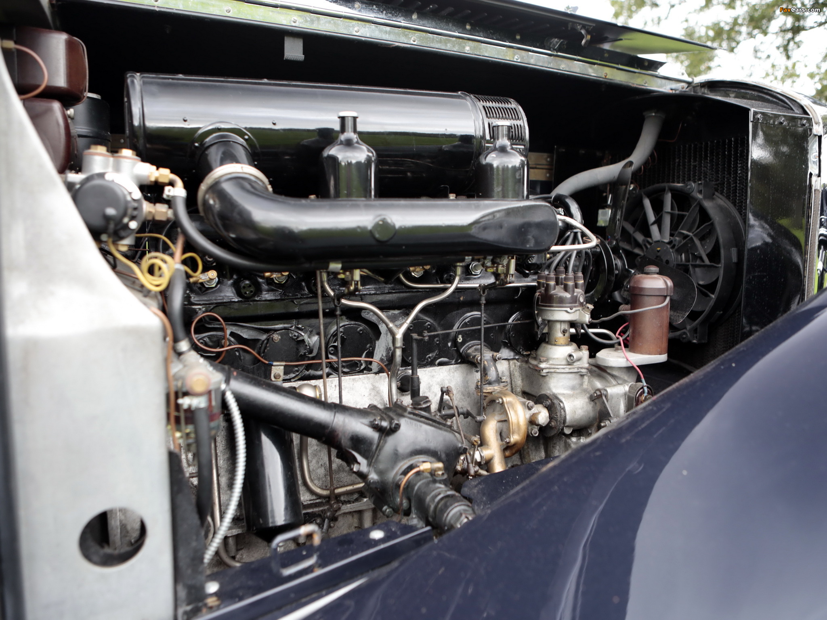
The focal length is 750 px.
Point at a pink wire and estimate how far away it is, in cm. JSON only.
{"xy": [627, 356], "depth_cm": 108.3}
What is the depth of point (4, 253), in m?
0.501
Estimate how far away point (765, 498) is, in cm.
58.3
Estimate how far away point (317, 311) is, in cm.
95.1
